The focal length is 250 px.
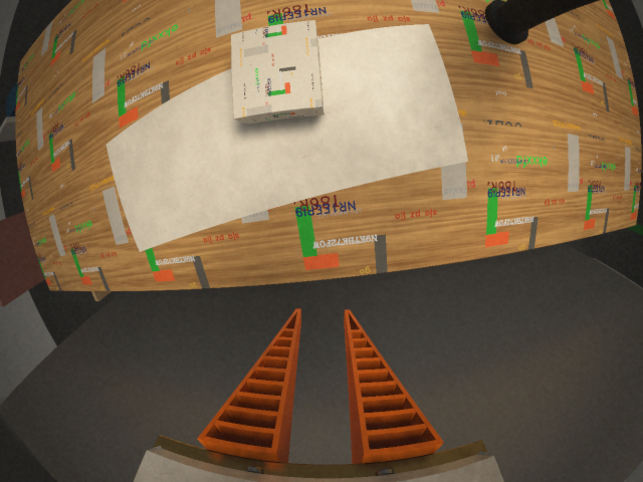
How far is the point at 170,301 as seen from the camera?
77.8 cm

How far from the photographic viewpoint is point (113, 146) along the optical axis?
34.6 cm

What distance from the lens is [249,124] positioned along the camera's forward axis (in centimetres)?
33.5

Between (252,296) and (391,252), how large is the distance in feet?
1.716

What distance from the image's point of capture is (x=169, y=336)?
58.0 cm

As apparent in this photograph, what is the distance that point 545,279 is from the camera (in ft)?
1.797

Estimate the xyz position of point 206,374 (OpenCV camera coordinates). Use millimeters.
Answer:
(-248, 287, 450)

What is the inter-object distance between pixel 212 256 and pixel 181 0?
495 millimetres

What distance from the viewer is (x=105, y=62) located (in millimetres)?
285

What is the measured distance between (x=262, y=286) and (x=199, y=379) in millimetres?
417

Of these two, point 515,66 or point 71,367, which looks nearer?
point 515,66

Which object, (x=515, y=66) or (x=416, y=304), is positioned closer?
(x=515, y=66)

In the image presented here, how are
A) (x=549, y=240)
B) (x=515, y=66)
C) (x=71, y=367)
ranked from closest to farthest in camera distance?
(x=515, y=66) < (x=549, y=240) < (x=71, y=367)

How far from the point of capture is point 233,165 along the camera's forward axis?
14.02 inches

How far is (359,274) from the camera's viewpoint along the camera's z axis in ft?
1.332

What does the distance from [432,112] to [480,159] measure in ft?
0.359

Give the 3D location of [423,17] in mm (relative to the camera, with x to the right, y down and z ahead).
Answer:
(161, -353, 261)

